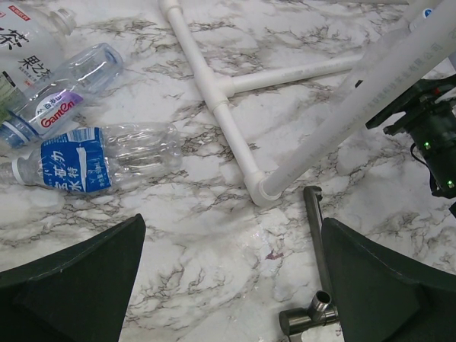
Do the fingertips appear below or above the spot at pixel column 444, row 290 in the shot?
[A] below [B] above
B

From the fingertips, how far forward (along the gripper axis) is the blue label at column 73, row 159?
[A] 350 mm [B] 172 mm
B

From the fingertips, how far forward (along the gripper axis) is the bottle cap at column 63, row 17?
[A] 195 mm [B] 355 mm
B

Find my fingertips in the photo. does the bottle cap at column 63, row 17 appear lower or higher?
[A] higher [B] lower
A

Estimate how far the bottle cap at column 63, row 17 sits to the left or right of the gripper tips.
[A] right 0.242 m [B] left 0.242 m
B

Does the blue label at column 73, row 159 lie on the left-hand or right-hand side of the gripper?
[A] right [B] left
B

